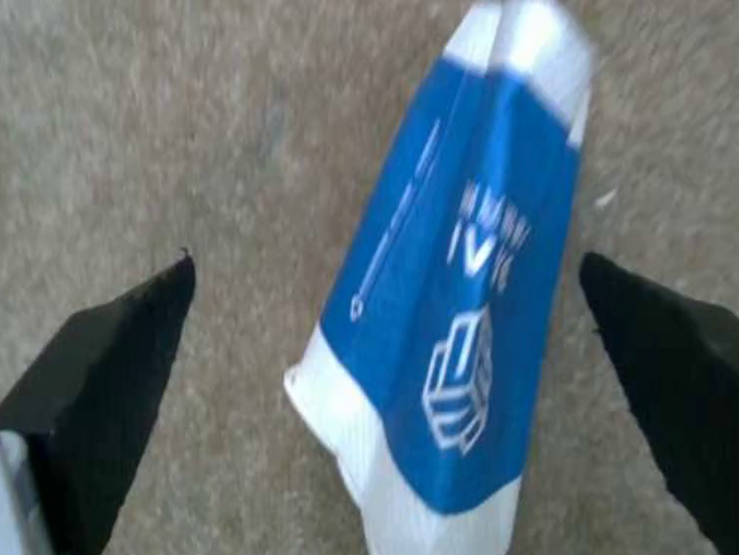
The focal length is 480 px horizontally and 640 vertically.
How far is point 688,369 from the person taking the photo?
0.092 meters

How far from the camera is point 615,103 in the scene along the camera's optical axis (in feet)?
0.422

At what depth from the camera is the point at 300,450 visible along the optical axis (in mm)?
158

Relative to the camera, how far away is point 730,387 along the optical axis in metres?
0.083

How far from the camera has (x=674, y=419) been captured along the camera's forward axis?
0.313 ft

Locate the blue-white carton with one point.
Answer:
(451, 315)

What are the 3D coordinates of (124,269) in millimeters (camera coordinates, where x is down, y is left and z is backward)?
(-3, 99, -191)

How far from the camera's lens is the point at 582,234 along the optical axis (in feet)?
0.434

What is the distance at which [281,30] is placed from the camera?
16.9cm

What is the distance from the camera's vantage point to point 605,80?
13.1 centimetres

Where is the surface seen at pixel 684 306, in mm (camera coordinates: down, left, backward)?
(4, -62, -96)
